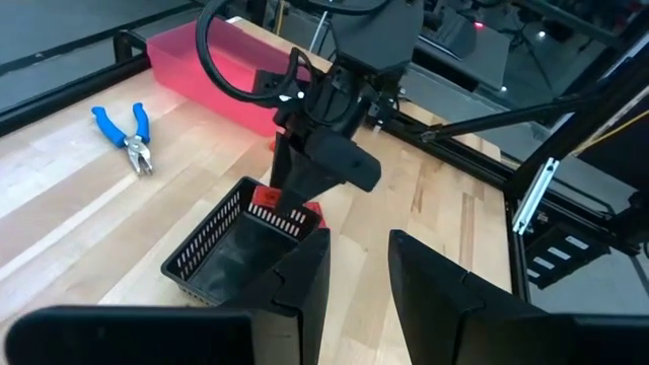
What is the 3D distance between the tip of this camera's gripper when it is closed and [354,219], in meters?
0.402

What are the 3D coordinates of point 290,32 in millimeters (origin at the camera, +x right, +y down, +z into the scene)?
(-334, -1380, 2949)

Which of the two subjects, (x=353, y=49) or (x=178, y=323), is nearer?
(x=178, y=323)

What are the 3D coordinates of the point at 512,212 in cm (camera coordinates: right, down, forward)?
(37.5, 5.4, 66.1)

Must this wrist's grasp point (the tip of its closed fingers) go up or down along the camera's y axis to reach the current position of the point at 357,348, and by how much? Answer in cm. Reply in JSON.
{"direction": "down", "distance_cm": 16.8}

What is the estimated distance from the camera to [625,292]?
207.0 cm

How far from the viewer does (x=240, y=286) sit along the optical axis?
37.8 centimetres

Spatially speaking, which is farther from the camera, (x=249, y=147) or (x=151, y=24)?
(x=151, y=24)

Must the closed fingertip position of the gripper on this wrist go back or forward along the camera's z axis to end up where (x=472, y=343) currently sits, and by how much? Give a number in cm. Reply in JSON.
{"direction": "back", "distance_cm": 5.4}

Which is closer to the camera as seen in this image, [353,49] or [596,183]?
[353,49]

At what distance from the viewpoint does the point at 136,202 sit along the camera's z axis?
0.408 meters

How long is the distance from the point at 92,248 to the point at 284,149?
23.8 centimetres

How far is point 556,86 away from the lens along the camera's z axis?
329.4 cm

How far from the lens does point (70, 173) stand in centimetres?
40.5

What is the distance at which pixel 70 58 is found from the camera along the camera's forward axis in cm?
186.5

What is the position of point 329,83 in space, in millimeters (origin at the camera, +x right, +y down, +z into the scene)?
(1, -89, 285)

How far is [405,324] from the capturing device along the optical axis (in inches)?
3.48

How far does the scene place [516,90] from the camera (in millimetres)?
3465

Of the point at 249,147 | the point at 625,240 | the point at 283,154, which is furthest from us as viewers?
the point at 625,240

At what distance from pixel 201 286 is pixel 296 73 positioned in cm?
25.1

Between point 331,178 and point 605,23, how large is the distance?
398.2 centimetres

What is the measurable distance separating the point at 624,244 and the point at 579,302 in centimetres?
155.4

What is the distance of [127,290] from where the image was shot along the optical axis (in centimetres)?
33.8

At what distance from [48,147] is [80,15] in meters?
2.464

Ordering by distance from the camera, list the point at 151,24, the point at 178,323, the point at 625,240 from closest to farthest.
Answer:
the point at 178,323 < the point at 625,240 < the point at 151,24

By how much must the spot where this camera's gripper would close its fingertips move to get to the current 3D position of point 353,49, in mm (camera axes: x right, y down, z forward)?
(9, -123, 139)

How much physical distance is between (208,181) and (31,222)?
0.195 meters
